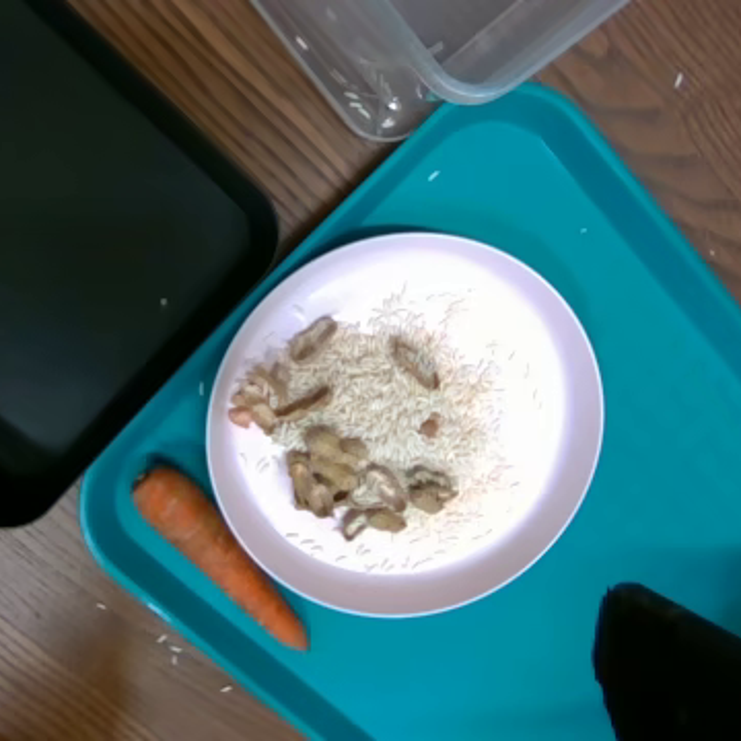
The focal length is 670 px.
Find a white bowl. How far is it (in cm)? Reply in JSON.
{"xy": [521, 332], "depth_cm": 31.8}
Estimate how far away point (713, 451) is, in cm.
34.5
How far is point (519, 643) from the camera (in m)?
0.36
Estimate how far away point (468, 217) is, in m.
0.31
